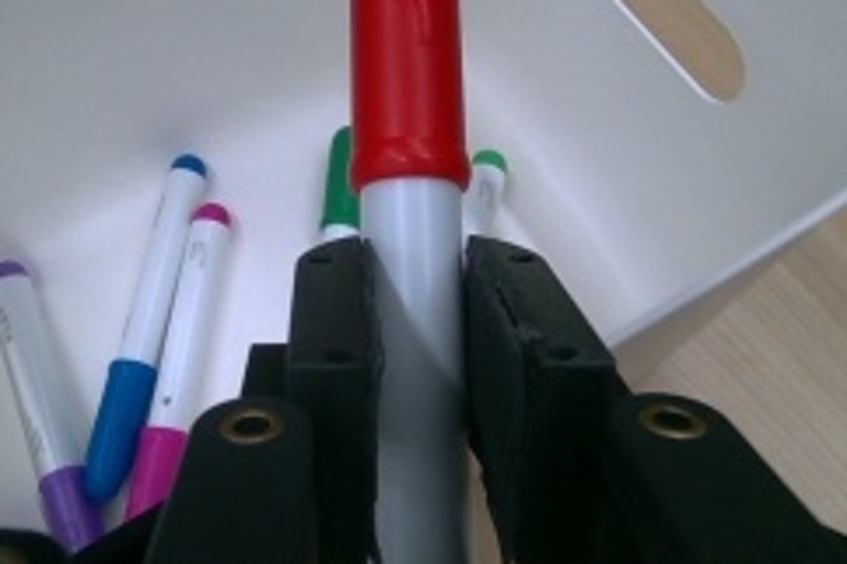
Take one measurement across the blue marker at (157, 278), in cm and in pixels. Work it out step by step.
Actual span: about 13.3 cm
Edges: (100, 497), (190, 155)
Span in pixels = sqrt((190 - 100)^2 + (497 - 155)^2) = 354 px
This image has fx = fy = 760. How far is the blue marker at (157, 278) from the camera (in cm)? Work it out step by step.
Distance from the camera = focal length * actual span / span in pixels = 760 * 13.3 / 354 = 28.6 cm
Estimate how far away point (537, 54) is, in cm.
28.6
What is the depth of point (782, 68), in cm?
18.9
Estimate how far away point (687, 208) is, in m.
0.245
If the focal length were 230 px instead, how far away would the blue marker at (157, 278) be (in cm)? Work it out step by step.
Distance from the camera = focal length * actual span / span in pixels = 230 * 13.3 / 354 = 8.6 cm
